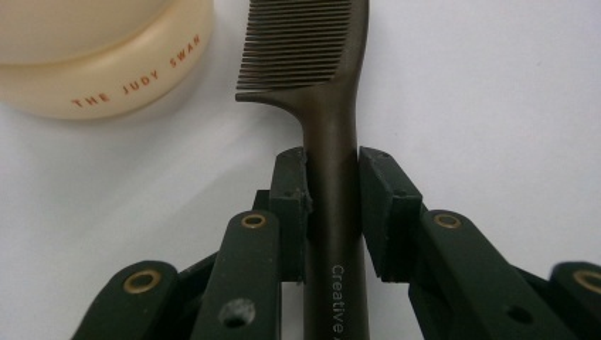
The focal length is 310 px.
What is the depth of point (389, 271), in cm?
7.7
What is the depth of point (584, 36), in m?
0.16
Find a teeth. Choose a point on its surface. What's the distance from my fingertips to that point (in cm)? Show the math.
Where the fingertips would meet: at (328, 187), depth ≈ 11.2 cm
Teeth: at (296, 27), depth ≈ 10.8 cm
Forward = object depth − fingertip depth = 10.8 − 11.2 = -0.4 cm
Right of the fingertips ≈ -1.1 cm
Down from the fingertips ≈ -5.7 cm
Distance = √(forward² + right² + down²) = √((-0.4)² + (-1.1)² + (-5.7)²) = 5.8 cm
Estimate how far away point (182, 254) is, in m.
0.11
